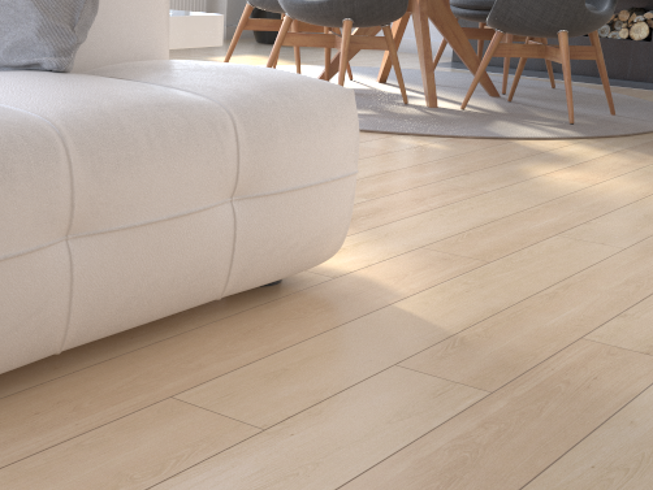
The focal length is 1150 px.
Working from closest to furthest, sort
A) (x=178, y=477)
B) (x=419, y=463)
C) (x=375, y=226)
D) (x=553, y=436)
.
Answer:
(x=178, y=477), (x=419, y=463), (x=553, y=436), (x=375, y=226)

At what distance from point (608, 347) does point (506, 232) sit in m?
0.87

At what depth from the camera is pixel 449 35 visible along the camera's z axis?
5.62m

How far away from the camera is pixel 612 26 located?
7066mm

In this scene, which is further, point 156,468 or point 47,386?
point 47,386

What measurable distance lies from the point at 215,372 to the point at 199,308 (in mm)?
339

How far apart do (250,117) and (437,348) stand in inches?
20.9

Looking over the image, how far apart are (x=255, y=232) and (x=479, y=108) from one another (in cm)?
331

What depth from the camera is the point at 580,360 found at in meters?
2.07

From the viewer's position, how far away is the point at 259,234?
2137mm

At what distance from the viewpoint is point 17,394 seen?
1722 mm

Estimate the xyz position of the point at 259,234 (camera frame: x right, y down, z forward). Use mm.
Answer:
(-125, -19, 2137)

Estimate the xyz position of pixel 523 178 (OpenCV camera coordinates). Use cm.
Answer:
(62, -21, 372)

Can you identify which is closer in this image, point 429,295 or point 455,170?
point 429,295

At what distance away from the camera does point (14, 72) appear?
2008 mm

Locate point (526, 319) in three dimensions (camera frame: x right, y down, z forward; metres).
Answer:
(0.39, 0.14, 2.28)

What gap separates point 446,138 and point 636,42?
2.92 m

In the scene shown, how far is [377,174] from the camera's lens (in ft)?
11.9

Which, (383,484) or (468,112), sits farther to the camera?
(468,112)

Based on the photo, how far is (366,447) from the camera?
1.64 m

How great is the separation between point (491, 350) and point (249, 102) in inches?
24.5

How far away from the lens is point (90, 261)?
1.77 metres

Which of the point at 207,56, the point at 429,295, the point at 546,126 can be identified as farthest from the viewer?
the point at 207,56
